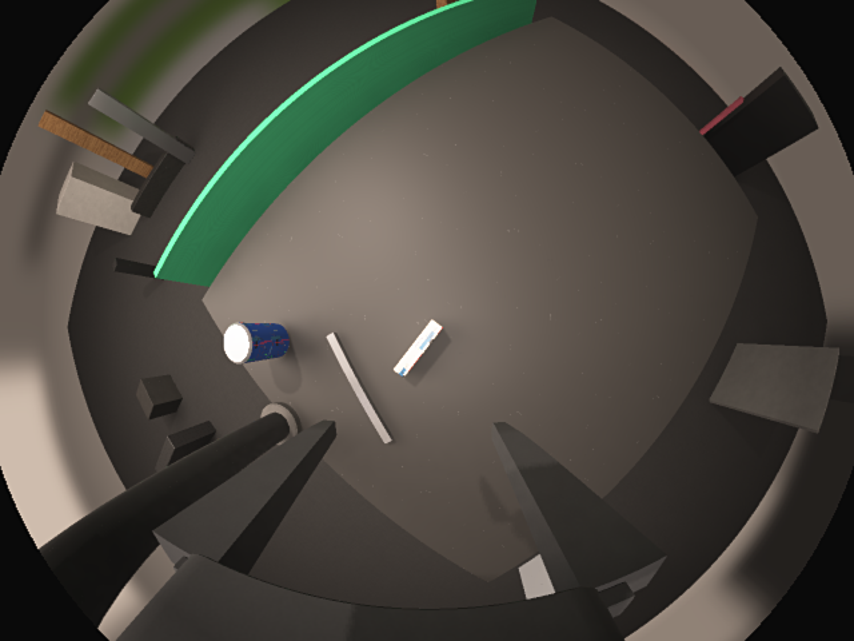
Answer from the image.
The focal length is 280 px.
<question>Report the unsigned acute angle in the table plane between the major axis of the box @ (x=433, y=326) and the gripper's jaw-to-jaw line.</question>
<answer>approx. 52 degrees</answer>
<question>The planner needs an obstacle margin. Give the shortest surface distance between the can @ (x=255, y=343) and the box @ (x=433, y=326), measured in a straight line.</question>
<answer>approx. 214 millimetres</answer>
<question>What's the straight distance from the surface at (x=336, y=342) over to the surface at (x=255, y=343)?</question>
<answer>approx. 141 millimetres</answer>
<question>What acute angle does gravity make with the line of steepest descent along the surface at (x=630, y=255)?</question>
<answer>approx. 90 degrees</answer>
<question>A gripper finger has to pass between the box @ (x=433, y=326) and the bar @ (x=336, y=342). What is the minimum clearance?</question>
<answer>approx. 72 millimetres</answer>
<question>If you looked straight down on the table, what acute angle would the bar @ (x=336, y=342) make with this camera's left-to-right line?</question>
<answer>approx. 62 degrees</answer>
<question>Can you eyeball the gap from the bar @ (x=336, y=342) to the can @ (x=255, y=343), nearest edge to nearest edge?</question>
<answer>approx. 85 millimetres</answer>
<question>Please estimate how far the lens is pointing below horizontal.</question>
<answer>approx. 86 degrees</answer>
